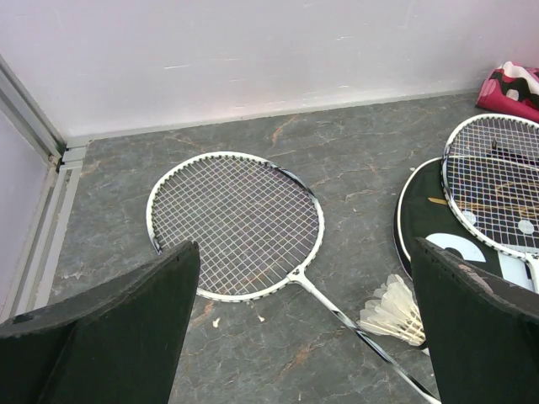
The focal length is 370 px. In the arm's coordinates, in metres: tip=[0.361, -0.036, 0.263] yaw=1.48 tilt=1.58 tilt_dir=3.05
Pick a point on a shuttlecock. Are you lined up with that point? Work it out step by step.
Shuttlecock: at (392, 311)
Spot straight below the gripper: (315, 391)
Error right in the image ~ 0.074 m
Error up in the image ~ 0.056 m
Image right, in the arm's axes = (cos(yaw), sin(yaw)) = (cos(1.48), sin(1.48)) = (0.091, 0.996)
Image up, in the arm's axes = (-sin(yaw), cos(yaw)) = (-0.996, 0.091)
Move = error right * image right + error up * image up = 0.074 * (0.091, 0.996) + 0.056 * (-0.996, 0.091) = (-0.049, 0.079) m
New position = tip + move = (0.361, -0.036) + (-0.049, 0.079) = (0.312, 0.043) m
Length of the move = sqrt((-0.049)**2 + 0.079**2) = 0.093 m
Lined up (within 0.02 m)? 0.093 >= 0.02, so no
